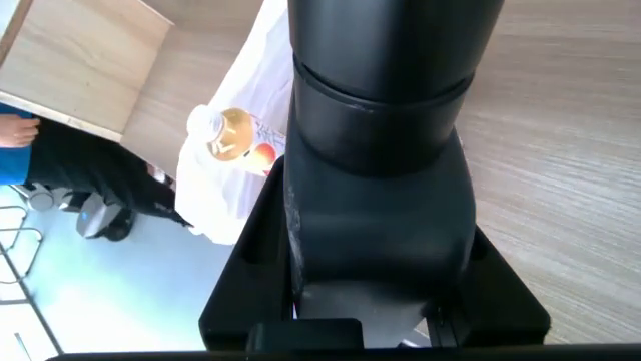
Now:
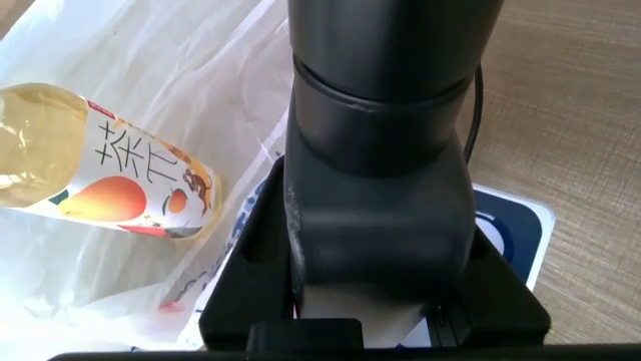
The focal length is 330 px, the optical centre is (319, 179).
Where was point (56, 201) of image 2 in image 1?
[246, 156]
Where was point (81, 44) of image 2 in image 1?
[239, 89]
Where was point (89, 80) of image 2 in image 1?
[240, 105]
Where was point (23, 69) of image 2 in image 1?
[222, 105]
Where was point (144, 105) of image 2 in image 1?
[259, 114]
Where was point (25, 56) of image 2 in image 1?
[222, 99]
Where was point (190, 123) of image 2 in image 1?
[281, 120]
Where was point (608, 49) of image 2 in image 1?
[507, 36]
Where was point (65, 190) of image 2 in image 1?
[249, 151]
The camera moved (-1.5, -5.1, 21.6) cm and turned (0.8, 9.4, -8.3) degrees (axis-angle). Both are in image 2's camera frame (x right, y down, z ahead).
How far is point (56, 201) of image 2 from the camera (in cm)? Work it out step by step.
Match in image 1: (246, 156)
Lens distortion: small
Corrected for the turn = (246, 156) rotated by (-0.8, -9.4, 8.3) degrees = (191, 145)
Shift in x = 191 - 56 = 135 px
Pixels from centre = 191 - 319 = -128 px
Depth = (focal length * move right - pixels from centre * move ahead) / shift = (330 * (-1.5) - (-128) * 21.6) / 135 = (-495 - (-2764.8)) / 135 = 2269.8 / 135 = 16.8 cm
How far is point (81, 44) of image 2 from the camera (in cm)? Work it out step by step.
Match in image 1: (239, 89)
Lens distortion: small
Corrected for the turn = (239, 89) rotated by (-0.8, -9.4, 8.3) degrees = (194, 74)
Shift in x = 194 - 81 = 113 px
Pixels from centre = 194 - 319 = -125 px
Depth = (focal length * move right - pixels from centre * move ahead) / shift = (330 * (-1.5) - (-125) * 21.6) / 113 = (-495 - (-2700)) / 113 = 2205 / 113 = 19.5 cm
